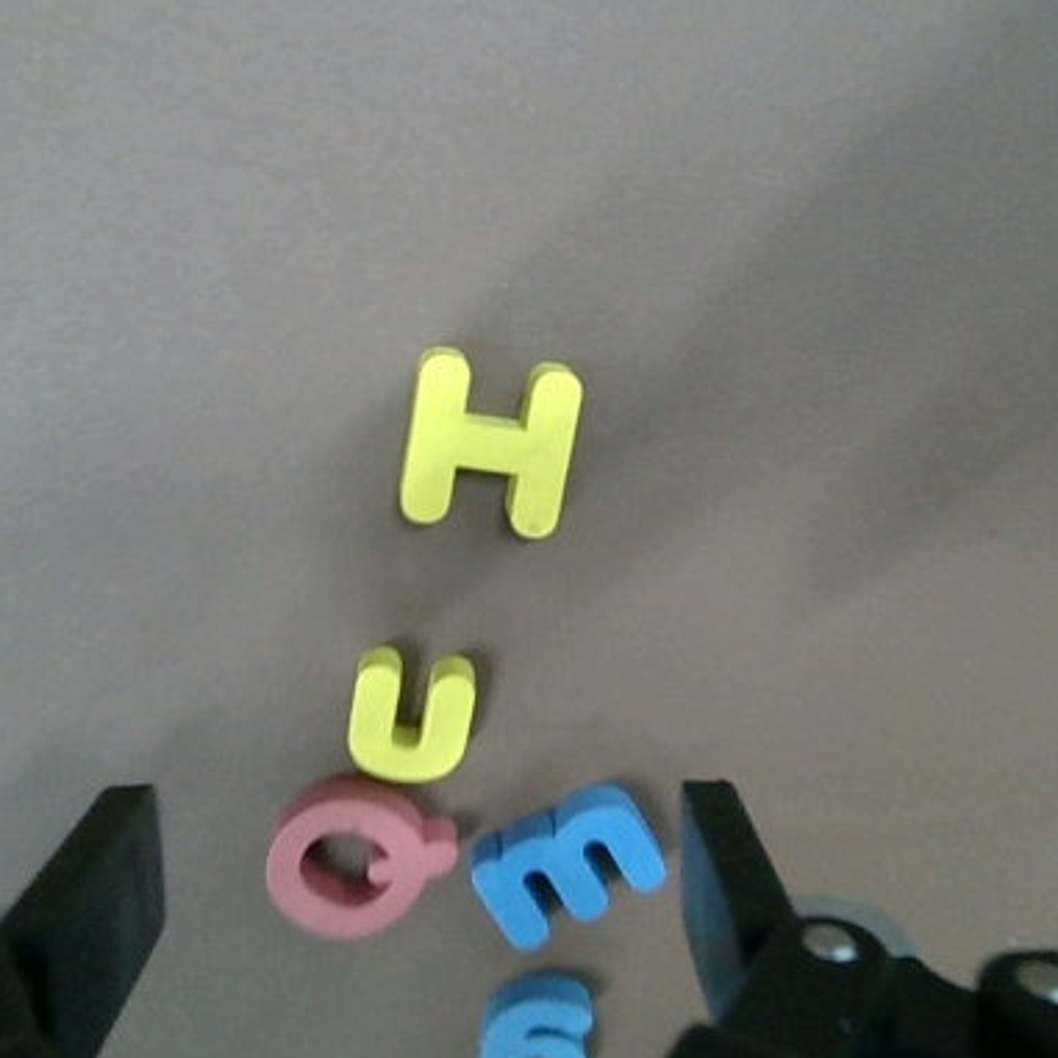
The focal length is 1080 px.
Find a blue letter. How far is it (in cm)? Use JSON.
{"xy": [542, 1031], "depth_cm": 23.3}
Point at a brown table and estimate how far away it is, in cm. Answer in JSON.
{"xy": [15, 168], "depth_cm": 18.6}
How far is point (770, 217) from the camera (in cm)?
19.6
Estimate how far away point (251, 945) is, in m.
0.229
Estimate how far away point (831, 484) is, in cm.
21.0
